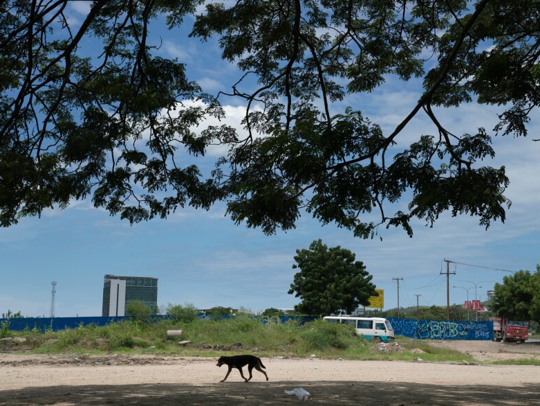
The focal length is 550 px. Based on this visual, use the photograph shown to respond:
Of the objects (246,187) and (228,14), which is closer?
(246,187)

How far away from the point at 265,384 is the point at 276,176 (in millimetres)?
4336

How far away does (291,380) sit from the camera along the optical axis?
12679mm

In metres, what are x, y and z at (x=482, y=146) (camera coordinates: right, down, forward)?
(3.26, -0.87, 8.54)

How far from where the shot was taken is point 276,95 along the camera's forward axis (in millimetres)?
11721

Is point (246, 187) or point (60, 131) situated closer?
point (246, 187)

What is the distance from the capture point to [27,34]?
9.75 meters

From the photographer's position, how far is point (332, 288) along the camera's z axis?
49789mm

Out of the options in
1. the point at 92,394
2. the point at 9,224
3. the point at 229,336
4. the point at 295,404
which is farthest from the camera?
the point at 229,336

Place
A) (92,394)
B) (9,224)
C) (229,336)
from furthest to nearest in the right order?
(229,336) > (9,224) > (92,394)

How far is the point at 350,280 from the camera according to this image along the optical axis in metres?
51.1

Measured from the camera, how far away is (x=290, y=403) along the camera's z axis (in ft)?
25.4

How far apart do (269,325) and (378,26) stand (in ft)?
66.1

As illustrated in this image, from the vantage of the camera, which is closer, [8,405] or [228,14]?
[8,405]

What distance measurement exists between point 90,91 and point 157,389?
5730mm

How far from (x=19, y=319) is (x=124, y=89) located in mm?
25909

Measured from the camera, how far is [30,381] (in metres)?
12.5

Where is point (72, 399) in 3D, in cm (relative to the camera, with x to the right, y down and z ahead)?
(-304, 301, 846)

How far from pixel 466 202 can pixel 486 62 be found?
2189mm

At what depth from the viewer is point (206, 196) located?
10.9 metres

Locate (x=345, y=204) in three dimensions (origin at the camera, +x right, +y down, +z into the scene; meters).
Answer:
(1.19, 0.03, 8.73)

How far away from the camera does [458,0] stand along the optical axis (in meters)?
11.2

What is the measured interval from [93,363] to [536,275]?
1551 inches
